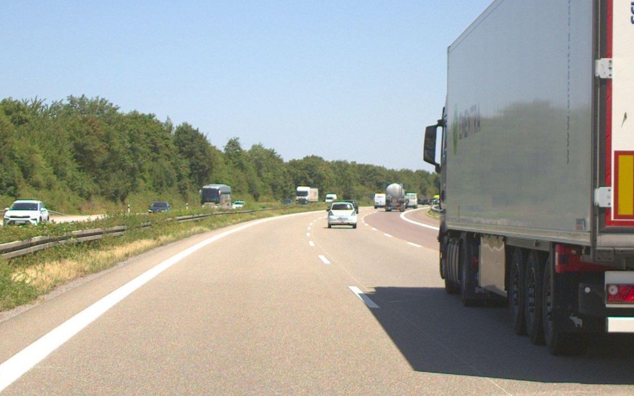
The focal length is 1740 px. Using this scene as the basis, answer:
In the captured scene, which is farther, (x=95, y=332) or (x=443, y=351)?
(x=95, y=332)

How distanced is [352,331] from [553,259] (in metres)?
2.74

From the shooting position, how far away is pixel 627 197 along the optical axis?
1354cm

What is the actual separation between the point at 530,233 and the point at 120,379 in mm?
6222

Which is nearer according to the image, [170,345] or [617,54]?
[617,54]

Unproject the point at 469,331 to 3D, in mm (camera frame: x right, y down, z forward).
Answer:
(1782, 1558, 20510)

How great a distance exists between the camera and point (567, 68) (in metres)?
16.7

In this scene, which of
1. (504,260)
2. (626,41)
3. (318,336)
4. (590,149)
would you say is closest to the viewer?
(626,41)

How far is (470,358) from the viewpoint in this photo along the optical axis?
1710 centimetres

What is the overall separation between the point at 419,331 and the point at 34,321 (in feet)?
15.4

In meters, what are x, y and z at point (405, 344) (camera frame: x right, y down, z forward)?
(0.93, 1.54, 18.45)

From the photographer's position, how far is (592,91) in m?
15.4

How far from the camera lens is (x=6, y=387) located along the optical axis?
1387 centimetres

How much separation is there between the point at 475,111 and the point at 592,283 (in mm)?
10510

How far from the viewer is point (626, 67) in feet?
45.1

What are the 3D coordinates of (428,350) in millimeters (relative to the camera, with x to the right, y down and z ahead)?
(1148, 1566, 18081)

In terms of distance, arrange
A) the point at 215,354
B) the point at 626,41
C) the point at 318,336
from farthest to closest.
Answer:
1. the point at 318,336
2. the point at 215,354
3. the point at 626,41

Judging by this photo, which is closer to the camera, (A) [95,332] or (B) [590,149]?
(B) [590,149]

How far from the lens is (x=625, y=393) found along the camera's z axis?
14.0 meters

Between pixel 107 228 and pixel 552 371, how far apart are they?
33.2m

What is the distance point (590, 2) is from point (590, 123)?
1.07 meters

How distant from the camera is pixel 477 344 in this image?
61.4 ft

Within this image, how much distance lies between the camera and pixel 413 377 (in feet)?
49.5
